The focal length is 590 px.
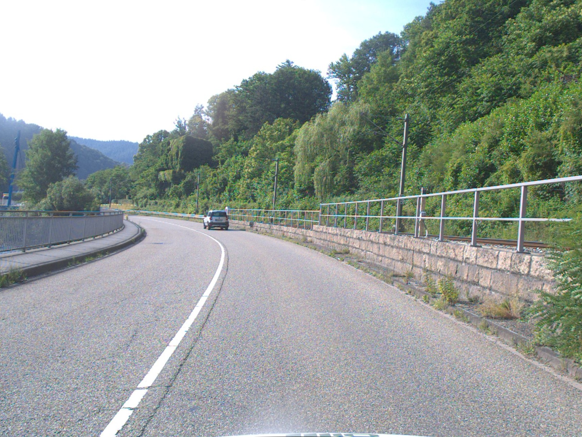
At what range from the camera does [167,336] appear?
725cm

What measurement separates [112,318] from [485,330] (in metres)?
5.24

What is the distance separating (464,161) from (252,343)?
1220 inches

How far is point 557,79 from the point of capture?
36.0m

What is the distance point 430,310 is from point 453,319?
2.56 ft

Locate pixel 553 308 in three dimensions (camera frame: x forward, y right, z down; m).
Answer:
(6.57, 2.95, 0.97)

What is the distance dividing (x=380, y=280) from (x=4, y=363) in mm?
9511

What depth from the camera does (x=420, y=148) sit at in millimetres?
53453

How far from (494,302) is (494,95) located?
40.0 metres

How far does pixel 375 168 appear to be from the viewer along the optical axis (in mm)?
53130

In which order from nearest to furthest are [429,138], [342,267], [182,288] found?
[182,288]
[342,267]
[429,138]

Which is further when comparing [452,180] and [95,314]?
[452,180]

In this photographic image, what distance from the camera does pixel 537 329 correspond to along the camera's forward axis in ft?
22.8

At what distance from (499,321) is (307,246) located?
2075cm

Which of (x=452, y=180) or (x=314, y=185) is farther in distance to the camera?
(x=314, y=185)

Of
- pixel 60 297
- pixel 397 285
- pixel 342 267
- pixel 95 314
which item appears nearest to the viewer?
pixel 95 314

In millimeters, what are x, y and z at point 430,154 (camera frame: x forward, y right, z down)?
(47250, 11265, -4949)

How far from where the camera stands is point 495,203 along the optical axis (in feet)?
91.0

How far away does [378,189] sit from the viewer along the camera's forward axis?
152 ft

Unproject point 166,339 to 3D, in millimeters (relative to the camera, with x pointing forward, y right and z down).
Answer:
(7200, -1516, 1400)

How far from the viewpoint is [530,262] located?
8502 millimetres

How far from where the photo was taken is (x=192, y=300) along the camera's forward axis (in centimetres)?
1048
